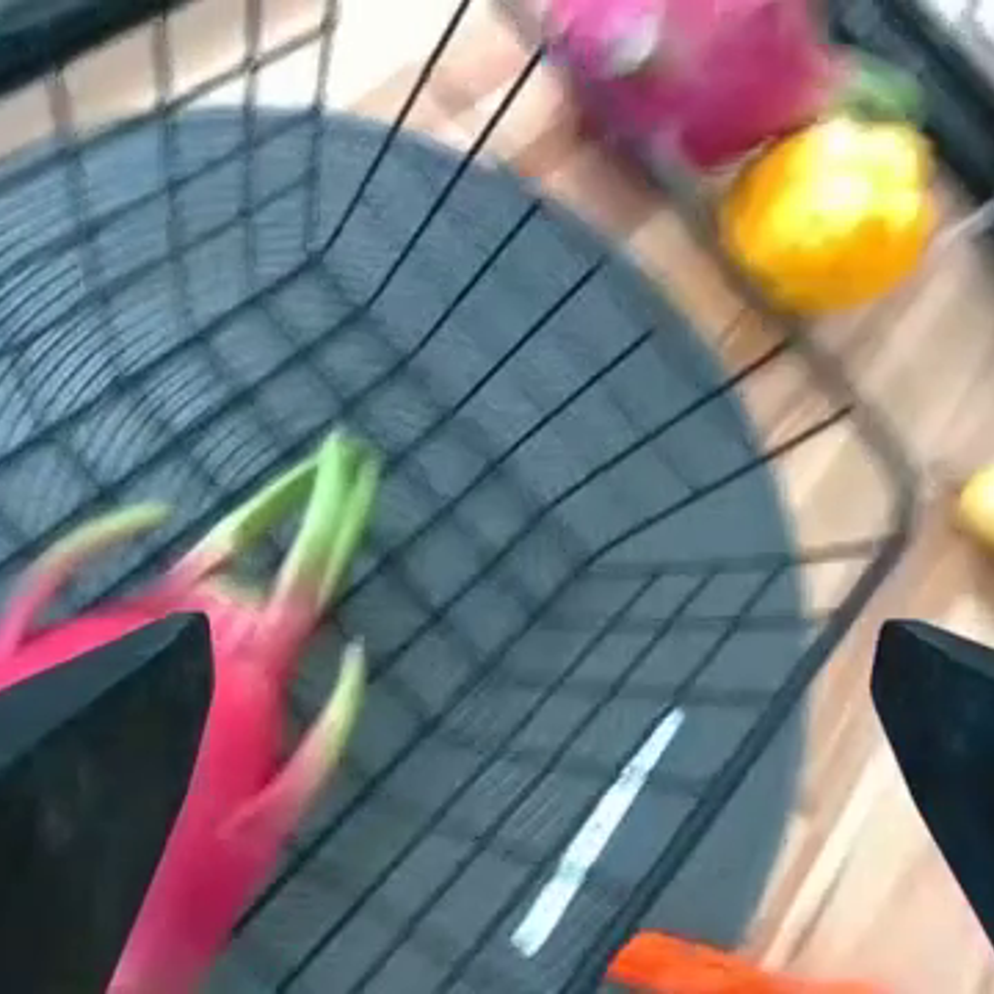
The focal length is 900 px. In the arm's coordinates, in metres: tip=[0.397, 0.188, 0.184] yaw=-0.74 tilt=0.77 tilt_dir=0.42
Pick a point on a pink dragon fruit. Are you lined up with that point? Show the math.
Pink dragon fruit: pixel (705, 73)
Where the gripper would land if it went straight down: (333, 745)
Offset right in the picture: about 0.131 m
Offset up in the picture: about 0.259 m
Picture right, in the arm's axes = (cos(yaw), sin(yaw)) = (cos(-0.74), sin(-0.74)) = (0.738, -0.674)
Picture up, in the arm's axes = (-sin(yaw), cos(yaw)) = (0.674, 0.738)
Move = offset right * picture right + offset up * picture up = 0.131 * (0.738, -0.674) + 0.259 * (0.674, 0.738) = (0.271, 0.103) m
Target = tip + move = (0.397, 0.188) + (0.271, 0.103) = (0.668, 0.291) m
Length of the move = sqrt(0.271^2 + 0.103^2) = 0.290 m
Lined up (within 0.02 m)? 0.290 >= 0.02, so no
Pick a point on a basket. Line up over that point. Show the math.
Basket: pixel (122, 238)
Where the gripper would land if it went straight down: (333, 745)
Offset right in the picture: about -0.071 m
Offset up in the picture: about 0.173 m
Picture right, in the arm's axes = (cos(yaw), sin(yaw)) = (cos(-0.74), sin(-0.74)) = (0.738, -0.674)
Picture up, in the arm's axes = (-sin(yaw), cos(yaw)) = (0.674, 0.738)
Move = offset right * picture right + offset up * picture up = -0.071 * (0.738, -0.674) + 0.173 * (0.674, 0.738) = (0.064, 0.176) m
Target = tip + move = (0.397, 0.188) + (0.064, 0.176) = (0.461, 0.364) m
Length of the move = sqrt(0.064^2 + 0.176^2) = 0.187 m
Lined up before the move (within 0.02 m)? 0.187 >= 0.02, so no
